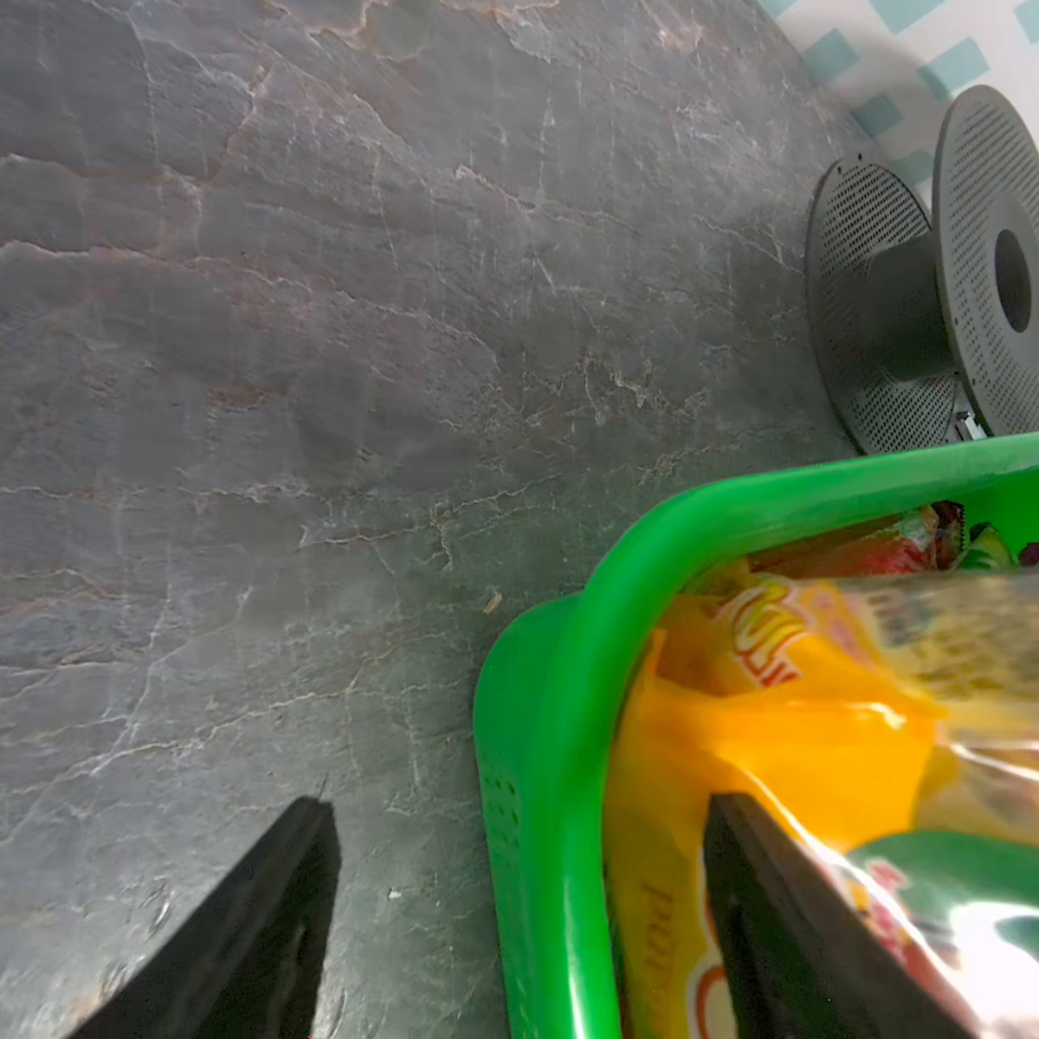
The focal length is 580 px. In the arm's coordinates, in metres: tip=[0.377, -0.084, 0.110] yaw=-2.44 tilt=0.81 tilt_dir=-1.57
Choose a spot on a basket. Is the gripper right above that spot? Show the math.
Basket: at (559, 971)
Spot straight below the gripper: (333, 719)
Gap right in the image ≈ 0.015 m
Gap up in the image ≈ -0.029 m
Image right, in the arm's axes = (cos(yaw), sin(yaw)) = (cos(-2.44), sin(-2.44)) = (-0.764, -0.645)
Image up, in the arm's axes = (-sin(yaw), cos(yaw)) = (0.645, -0.764)
Move = gap right × image right + gap up × image up = 0.015 × (-0.764, -0.645) + (-0.029) × (0.645, -0.764) = (-0.030, 0.012) m
Goal = tip + move = (0.377, -0.084) + (-0.030, 0.012) = (0.347, -0.072) m
Distance to move = √((-0.030)² + 0.012²) = 0.032 m
Lined up (within 0.02 m)? 0.032 ≥ 0.02, so no
